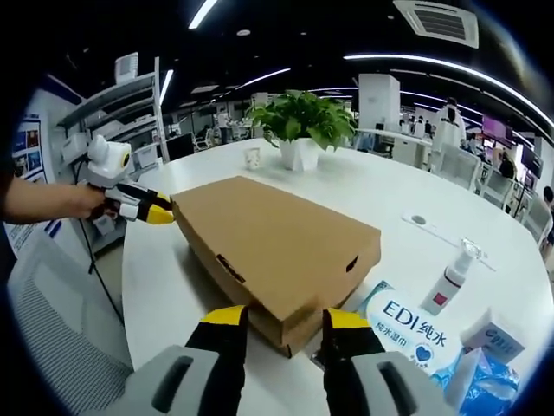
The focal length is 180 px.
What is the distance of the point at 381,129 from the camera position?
155.77 inches

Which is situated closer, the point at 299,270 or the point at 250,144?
the point at 299,270

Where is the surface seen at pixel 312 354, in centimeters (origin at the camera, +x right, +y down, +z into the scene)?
(2.9, 14.2, 16.1)

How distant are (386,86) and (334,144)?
5290mm

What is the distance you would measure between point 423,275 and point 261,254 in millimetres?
267

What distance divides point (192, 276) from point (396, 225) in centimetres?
40.8

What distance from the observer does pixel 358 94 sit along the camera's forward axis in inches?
165.55

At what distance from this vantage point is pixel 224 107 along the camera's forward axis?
5.422 meters

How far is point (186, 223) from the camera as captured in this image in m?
0.194

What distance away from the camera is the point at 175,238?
13.69 inches

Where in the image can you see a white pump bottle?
[450,282]

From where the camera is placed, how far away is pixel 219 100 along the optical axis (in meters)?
5.225

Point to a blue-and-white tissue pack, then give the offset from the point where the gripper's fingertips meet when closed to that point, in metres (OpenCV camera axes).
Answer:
(407,333), offset (0.091, 0.037, -0.020)

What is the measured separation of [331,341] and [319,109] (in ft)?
2.042

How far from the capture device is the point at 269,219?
18.5cm

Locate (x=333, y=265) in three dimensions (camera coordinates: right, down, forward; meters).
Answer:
(0.036, 0.031, 0.129)

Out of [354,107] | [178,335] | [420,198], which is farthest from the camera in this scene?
[354,107]

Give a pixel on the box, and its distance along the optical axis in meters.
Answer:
(268,247), 0.149 meters

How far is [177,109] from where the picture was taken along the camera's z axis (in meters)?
4.708

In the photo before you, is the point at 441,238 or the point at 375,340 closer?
the point at 375,340
